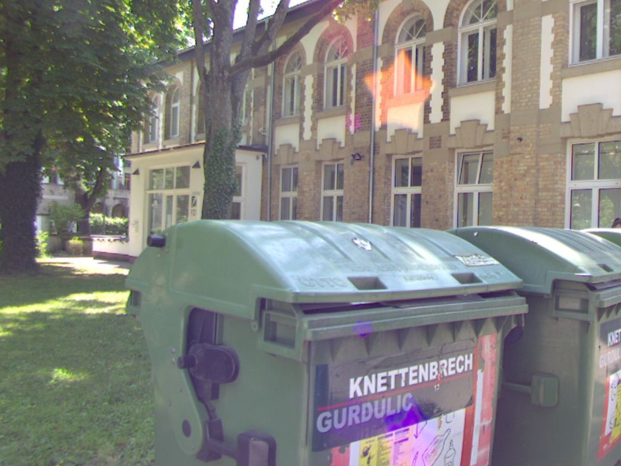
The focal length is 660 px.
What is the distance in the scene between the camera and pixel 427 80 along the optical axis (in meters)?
15.6

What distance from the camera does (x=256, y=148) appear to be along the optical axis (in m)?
20.3

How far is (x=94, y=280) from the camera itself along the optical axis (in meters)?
14.5

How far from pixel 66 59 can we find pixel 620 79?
11.6m

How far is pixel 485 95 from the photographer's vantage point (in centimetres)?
1428

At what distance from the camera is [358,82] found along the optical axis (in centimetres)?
1735

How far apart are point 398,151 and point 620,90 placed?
5746mm

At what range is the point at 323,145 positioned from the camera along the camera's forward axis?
18.5 meters

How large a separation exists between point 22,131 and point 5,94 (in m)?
2.61

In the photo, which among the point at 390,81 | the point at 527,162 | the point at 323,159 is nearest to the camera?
the point at 527,162

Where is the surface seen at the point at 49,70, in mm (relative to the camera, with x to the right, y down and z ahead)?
(-5419, -3258, 14004)

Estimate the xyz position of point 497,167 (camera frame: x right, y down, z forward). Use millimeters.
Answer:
(4053, -1370, 13897)

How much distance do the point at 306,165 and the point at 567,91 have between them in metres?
8.39

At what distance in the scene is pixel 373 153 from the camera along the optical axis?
16.9 m

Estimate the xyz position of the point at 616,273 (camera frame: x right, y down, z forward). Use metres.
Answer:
(1.41, 0.18, 2.94)

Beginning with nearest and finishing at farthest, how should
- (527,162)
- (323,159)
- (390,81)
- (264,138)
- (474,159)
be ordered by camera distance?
(527,162) → (474,159) → (390,81) → (323,159) → (264,138)

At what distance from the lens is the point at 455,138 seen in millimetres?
14887

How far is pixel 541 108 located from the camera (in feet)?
42.9

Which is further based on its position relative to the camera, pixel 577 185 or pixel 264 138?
pixel 264 138

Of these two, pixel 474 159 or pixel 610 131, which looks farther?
pixel 474 159

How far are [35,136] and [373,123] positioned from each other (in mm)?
8427

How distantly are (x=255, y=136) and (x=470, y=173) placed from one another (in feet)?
26.8

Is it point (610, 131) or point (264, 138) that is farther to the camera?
point (264, 138)
